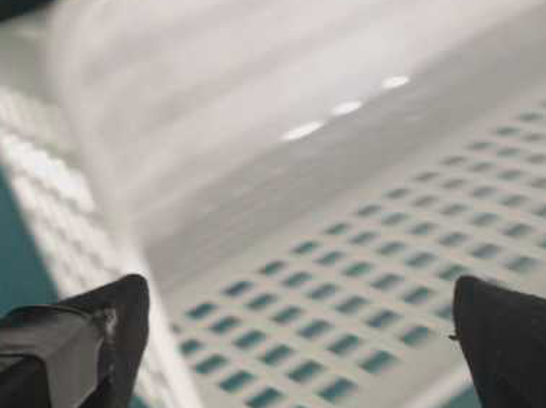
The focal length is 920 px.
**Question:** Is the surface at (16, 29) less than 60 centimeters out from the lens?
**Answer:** yep

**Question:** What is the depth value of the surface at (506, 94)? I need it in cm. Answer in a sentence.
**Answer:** The range from the camera to the surface at (506, 94) is 40.8 centimeters.

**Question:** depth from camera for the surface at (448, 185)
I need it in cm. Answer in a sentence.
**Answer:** The camera sees the surface at (448, 185) at a depth of 35.7 centimeters.

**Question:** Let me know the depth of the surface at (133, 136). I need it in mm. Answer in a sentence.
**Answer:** The distance from the camera to the surface at (133, 136) is 313 millimeters.

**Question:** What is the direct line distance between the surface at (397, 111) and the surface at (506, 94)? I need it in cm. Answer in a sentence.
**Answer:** The distance separating the surface at (397, 111) and the surface at (506, 94) is roughly 6.4 centimeters.

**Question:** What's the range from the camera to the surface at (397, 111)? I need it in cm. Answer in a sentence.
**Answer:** From the lens, the surface at (397, 111) is about 37.5 centimeters away.

